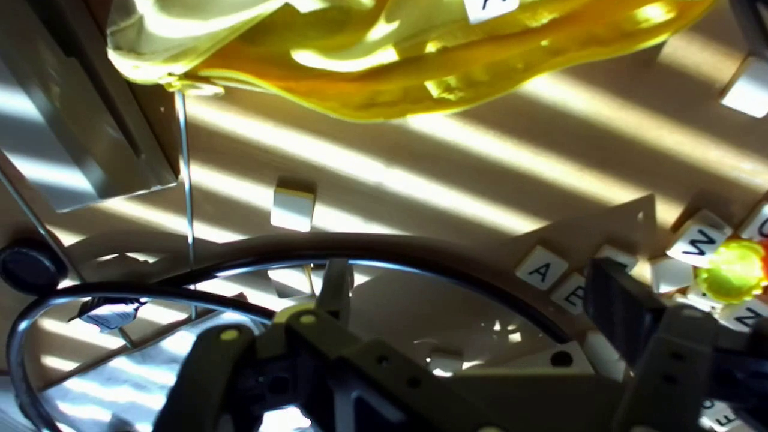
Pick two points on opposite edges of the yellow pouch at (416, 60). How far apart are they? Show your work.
Actual span: about 17.2 cm
Opposite edges: (110, 60), (596, 60)
Apparent span = 596 - 110 = 486 px
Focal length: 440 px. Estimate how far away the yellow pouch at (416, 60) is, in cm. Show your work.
Distance from the camera = focal length * actual span / apparent span = 440 * 17.2 / 486 = 15.6 cm
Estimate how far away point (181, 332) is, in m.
0.240
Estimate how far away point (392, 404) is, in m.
0.080
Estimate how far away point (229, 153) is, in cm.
19.9
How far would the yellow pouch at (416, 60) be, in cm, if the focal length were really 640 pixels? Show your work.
Distance from the camera = focal length * actual span / apparent span = 640 * 17.2 / 486 = 22.7 cm
